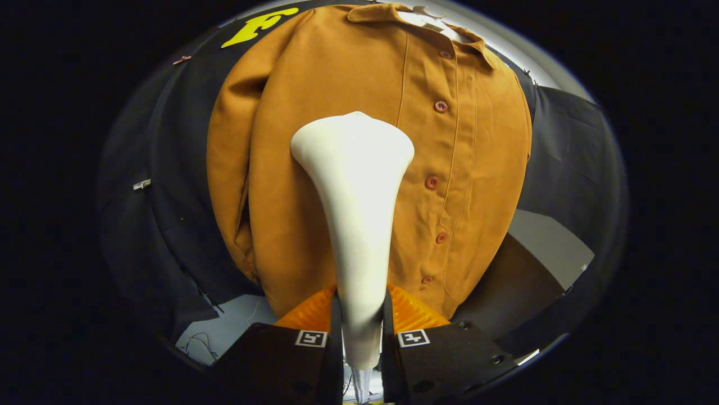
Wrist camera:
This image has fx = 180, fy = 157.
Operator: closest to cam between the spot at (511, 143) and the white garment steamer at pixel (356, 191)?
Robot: white garment steamer at pixel (356, 191)
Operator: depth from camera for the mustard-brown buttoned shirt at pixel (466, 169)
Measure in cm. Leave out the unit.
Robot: 18.1
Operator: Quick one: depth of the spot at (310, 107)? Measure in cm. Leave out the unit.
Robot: 12.9
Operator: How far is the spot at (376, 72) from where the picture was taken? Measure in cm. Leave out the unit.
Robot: 12.4
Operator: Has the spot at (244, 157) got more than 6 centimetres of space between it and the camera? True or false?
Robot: True
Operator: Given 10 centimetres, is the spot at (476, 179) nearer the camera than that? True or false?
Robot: False
